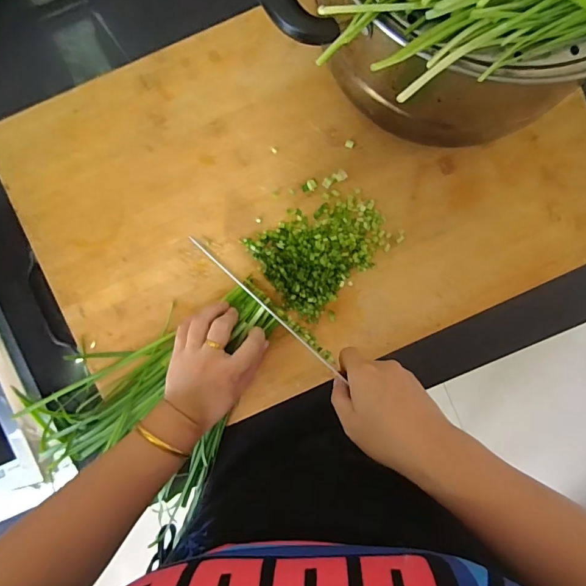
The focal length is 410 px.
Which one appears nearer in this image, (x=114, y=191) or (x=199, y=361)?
(x=199, y=361)

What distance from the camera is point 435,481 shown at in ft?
0.83

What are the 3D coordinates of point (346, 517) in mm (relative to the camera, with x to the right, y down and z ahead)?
(65, 267, 469)

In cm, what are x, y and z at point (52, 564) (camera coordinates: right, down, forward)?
(-15.8, 18.0, 27.1)

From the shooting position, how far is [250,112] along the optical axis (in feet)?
1.44

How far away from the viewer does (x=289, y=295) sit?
1.395 ft

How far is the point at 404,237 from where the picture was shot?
0.43m

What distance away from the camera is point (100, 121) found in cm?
43.8

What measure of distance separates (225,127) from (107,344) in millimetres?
258

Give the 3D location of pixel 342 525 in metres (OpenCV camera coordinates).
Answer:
(0.059, 0.275, 0.466)

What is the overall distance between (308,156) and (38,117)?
0.28 meters

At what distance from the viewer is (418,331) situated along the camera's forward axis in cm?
42.9

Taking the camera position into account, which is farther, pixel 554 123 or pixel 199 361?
pixel 554 123

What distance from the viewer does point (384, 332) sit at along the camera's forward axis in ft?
1.40

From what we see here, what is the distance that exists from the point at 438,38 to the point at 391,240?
0.667 ft

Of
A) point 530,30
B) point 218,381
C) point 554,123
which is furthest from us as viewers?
point 554,123

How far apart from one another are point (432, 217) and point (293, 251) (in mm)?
152

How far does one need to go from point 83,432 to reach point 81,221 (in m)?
0.22

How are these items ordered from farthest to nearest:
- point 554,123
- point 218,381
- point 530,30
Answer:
point 554,123
point 218,381
point 530,30

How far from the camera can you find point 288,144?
1.432 feet

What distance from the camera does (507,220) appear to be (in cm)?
42.7

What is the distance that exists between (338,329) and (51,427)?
32.5 cm

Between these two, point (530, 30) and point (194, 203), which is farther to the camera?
point (194, 203)
